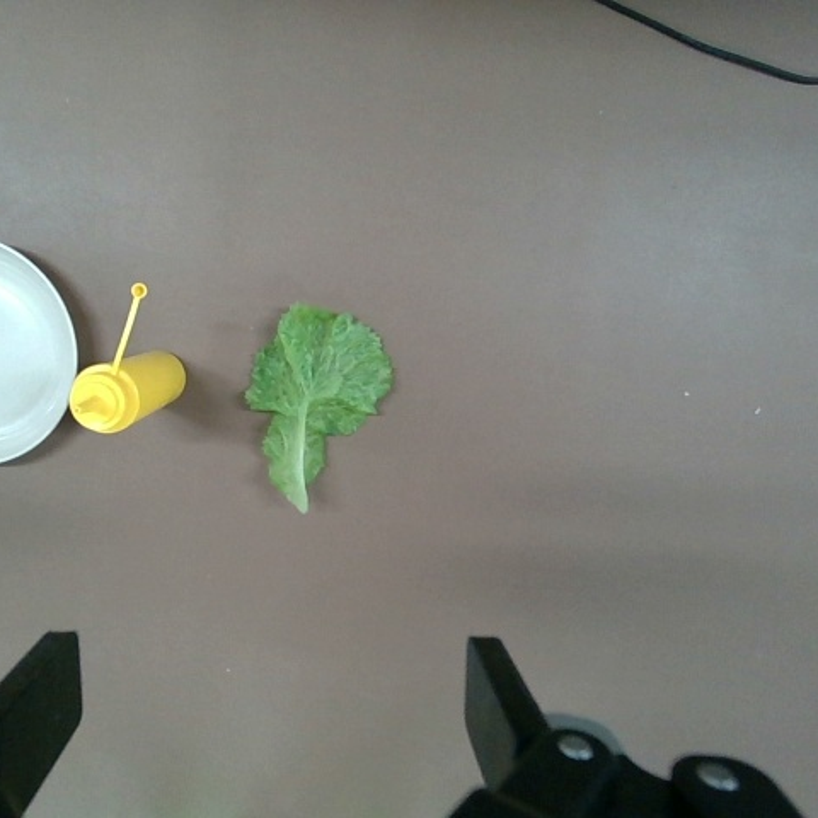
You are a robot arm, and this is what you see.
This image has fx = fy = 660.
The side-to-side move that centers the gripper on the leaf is 1.6 cm to the right.
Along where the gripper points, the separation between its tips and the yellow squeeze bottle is 27.9 cm.
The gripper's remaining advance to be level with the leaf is 40.4 cm.
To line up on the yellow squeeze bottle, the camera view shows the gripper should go up.
